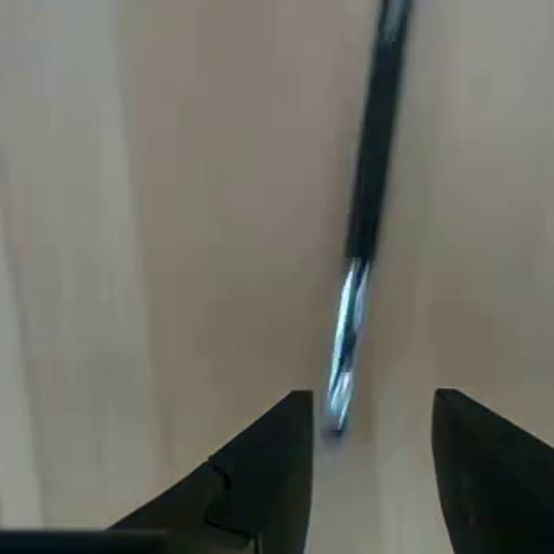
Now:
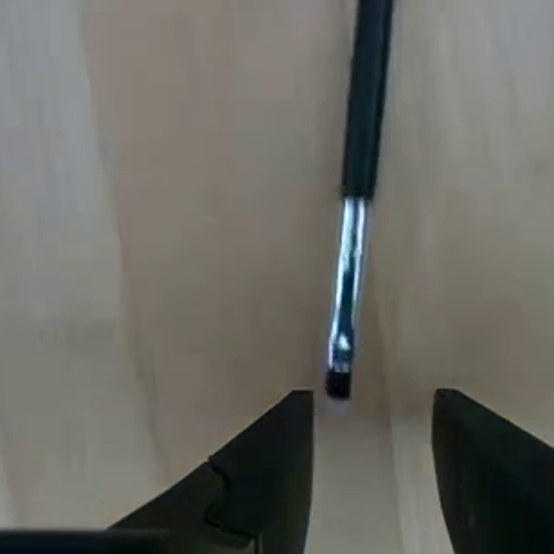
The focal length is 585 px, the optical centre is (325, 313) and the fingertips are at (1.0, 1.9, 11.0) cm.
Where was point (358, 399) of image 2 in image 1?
[353, 432]
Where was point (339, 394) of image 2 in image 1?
[338, 433]
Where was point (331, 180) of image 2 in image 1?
[336, 255]
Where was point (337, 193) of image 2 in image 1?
[341, 263]
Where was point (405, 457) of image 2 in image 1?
[392, 486]
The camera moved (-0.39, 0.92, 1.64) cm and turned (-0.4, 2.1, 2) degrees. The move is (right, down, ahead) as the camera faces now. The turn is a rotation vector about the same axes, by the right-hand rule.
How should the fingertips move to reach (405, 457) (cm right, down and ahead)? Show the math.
Same point in image 1: (392, 486)
Lens distortion: small
Corrected for the turn = (392, 486) rotated by (0.4, -2.1, -2) degrees = (376, 479)
Disparity in x = 376 − 405 = -29 px
Pixels from centre = 376 − 325 = 51 px
Depth = (focal length × move right − pixels from centre × move ahead) ÷ disparity = (585 × (-0.39) − 51 × 1.64) ÷ (-29) = (-228.15 − 83.64) ÷ (-29) = -311.79 ÷ (-29) = 10.8 cm
Right of the camera = (x − centre x) × depth ÷ focal length = (405 − 325) × 10.8 ÷ 585 = 1.5 cm
Down from the camera = (y − centre y) × depth ÷ focal length = (457 − 313) × 10.8 ÷ 585 = 2.7 cm
From the fingertips = (right, down, depth) − fingertips = (1.5, 2.7, 10.8) − (1.0, 1.9, 11.0) = (0.5, 0.8, -0.2) cm
Would closing now pinch that exact spot? yes
